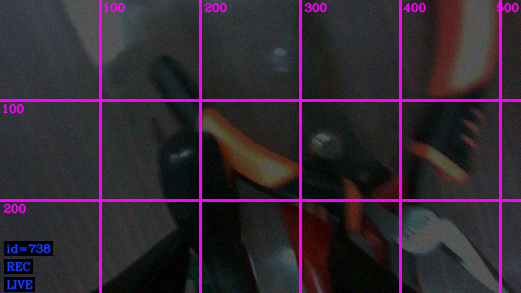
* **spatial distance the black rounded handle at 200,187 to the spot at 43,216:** 4.9 in
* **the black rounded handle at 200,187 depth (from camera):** 2.9 in
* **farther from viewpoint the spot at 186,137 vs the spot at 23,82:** the spot at 23,82
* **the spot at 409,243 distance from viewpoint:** 3.5 in
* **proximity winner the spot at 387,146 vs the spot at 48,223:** the spot at 387,146
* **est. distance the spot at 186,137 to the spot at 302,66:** 2.4 in
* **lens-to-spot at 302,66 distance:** 4.3 in
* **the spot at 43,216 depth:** 5.6 in
